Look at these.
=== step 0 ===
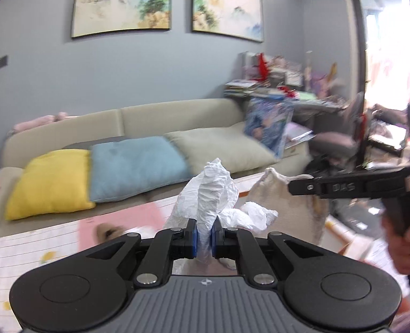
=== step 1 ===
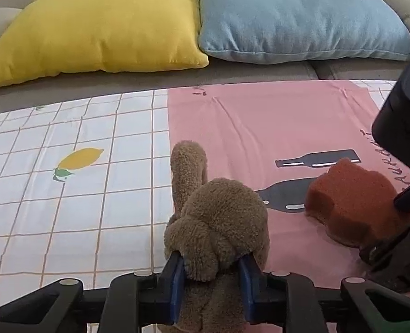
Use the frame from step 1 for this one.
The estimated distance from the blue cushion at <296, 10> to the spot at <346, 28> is 9.2 cm.
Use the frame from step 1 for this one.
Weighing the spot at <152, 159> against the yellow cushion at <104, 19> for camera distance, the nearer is the spot at <152, 159>.
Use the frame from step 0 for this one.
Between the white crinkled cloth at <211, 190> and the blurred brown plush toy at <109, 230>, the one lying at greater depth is the blurred brown plush toy.
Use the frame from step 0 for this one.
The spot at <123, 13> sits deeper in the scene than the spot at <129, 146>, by 22.4 cm.
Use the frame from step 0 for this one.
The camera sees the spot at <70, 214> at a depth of 59.8 cm.
